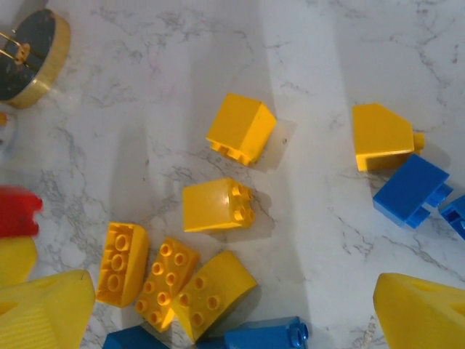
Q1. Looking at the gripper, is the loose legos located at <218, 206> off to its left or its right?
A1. My answer: left.

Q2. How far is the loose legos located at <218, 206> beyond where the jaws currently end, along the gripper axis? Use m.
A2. Approx. 0.096 m.

